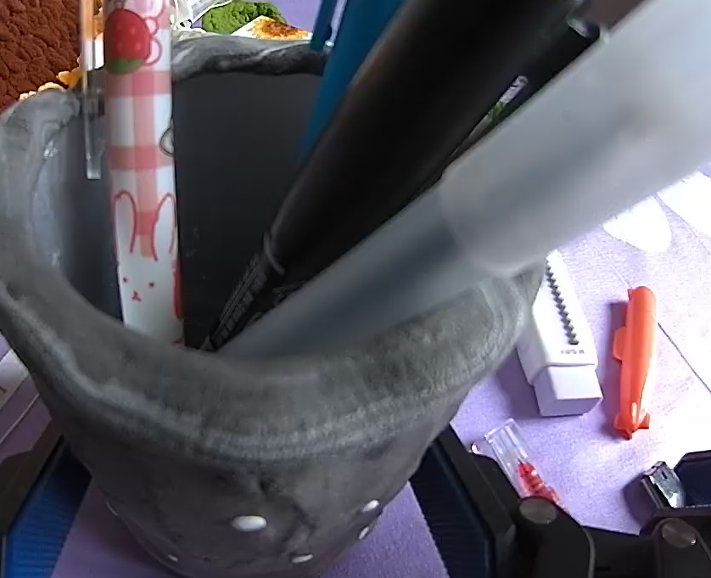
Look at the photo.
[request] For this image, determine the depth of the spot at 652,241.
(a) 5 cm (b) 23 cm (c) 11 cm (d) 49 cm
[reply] b
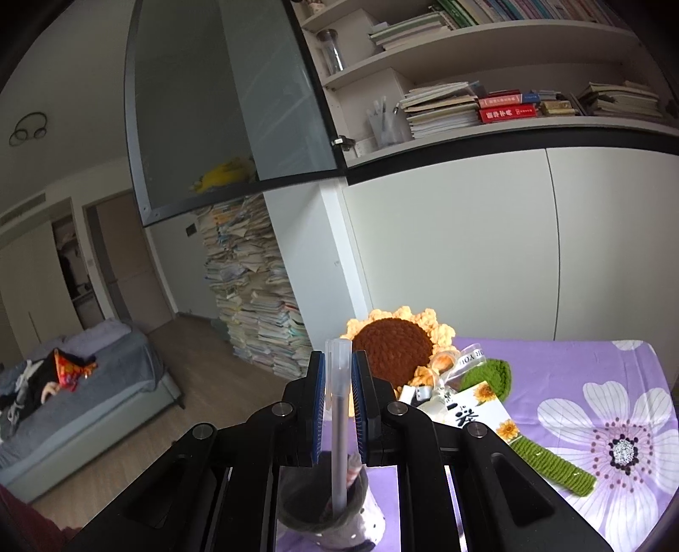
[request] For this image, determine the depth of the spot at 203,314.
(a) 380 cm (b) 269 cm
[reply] b
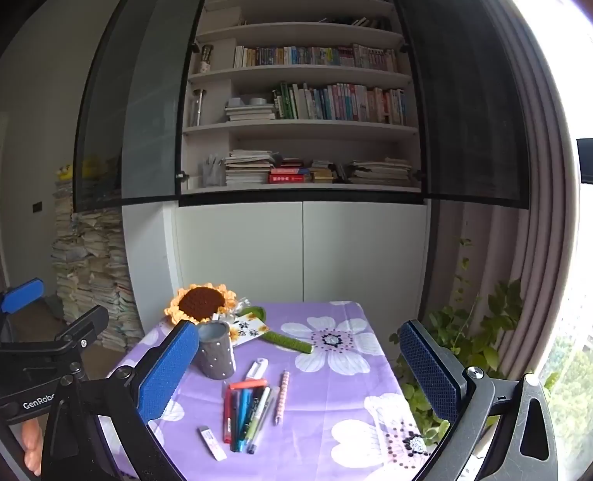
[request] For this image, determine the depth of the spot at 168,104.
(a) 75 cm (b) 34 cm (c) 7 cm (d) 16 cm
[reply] a
